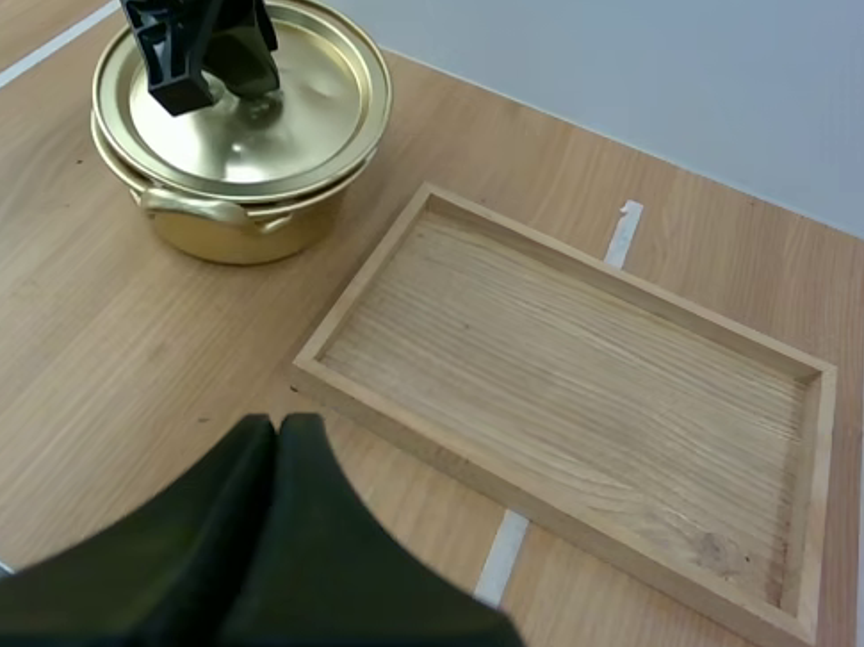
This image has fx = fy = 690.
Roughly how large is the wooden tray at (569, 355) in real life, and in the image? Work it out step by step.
Physical span ≈ 26.0 cm
Edges: (362, 267), (825, 522)
Span in the image = √((825 - 362)² + (522 - 267)²) = 529 px
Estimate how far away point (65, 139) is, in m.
0.47
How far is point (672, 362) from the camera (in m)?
0.39
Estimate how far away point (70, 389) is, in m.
0.36
